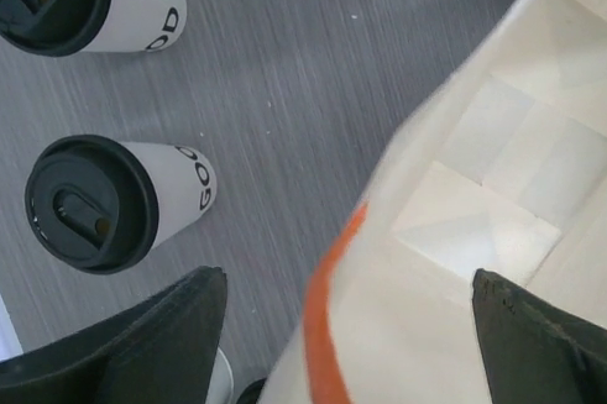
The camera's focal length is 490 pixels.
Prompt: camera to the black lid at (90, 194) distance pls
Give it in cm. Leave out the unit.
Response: 28.5

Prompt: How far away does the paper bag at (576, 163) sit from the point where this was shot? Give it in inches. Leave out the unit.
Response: 13.3

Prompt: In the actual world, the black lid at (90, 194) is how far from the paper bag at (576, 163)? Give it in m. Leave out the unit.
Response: 0.317

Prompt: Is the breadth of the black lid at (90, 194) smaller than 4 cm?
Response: No

